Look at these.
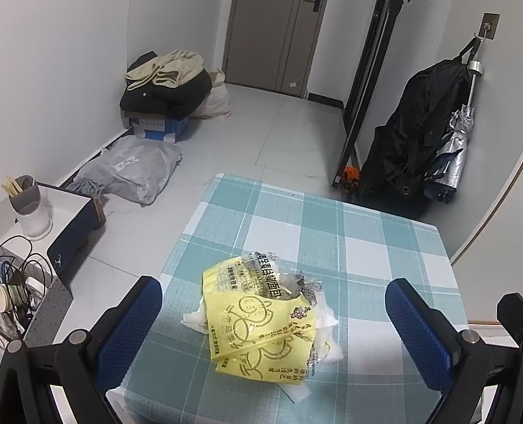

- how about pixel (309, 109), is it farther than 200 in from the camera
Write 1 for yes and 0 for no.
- 0
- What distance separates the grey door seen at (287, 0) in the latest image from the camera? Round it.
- 71 in
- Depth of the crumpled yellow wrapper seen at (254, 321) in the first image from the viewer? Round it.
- 9 in
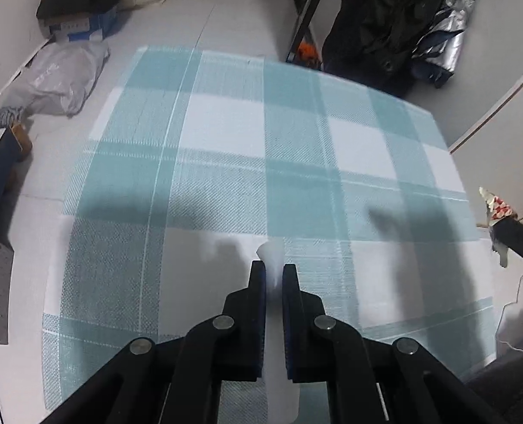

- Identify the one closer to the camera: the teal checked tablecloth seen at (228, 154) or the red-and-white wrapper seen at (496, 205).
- the red-and-white wrapper
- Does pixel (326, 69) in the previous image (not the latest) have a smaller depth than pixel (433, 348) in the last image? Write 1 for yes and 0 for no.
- 0
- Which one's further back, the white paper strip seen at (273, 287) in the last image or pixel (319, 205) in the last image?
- pixel (319, 205) in the last image
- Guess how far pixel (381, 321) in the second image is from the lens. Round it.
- 7 in
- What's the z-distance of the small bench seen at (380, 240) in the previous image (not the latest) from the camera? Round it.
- 16 in
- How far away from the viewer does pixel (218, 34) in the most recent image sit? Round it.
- 41 in
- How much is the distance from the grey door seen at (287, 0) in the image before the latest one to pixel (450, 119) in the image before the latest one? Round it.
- 85 in
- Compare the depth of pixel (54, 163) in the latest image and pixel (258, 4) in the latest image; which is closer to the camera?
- pixel (54, 163) in the latest image
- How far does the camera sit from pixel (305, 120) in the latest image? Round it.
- 10 in
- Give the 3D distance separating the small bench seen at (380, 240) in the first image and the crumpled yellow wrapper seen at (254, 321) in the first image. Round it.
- 11 in
